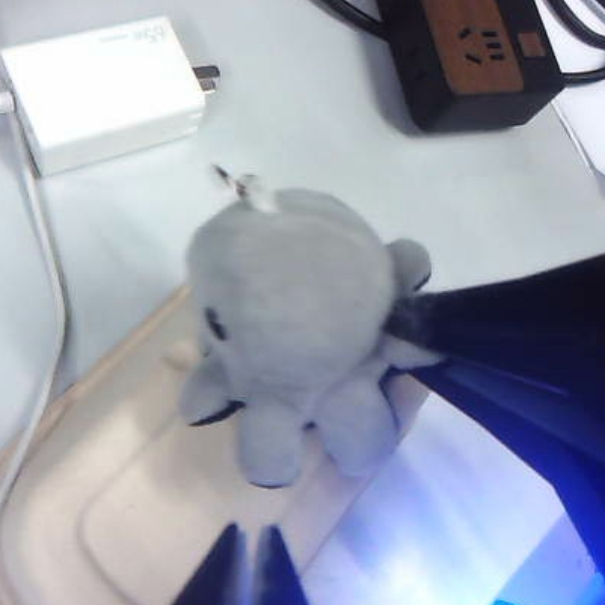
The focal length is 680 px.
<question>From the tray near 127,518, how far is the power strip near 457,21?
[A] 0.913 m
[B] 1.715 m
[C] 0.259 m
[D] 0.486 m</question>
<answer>[C]</answer>
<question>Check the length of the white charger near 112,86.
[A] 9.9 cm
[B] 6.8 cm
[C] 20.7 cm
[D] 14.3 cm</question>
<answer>[B]</answer>
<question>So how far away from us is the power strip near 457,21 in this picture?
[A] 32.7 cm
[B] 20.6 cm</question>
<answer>[A]</answer>
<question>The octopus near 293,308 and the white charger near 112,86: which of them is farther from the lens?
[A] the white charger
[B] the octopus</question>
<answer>[A]</answer>
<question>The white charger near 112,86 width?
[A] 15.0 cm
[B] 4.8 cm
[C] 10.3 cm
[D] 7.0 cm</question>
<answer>[B]</answer>
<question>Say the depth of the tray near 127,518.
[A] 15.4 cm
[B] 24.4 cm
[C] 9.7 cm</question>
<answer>[B]</answer>
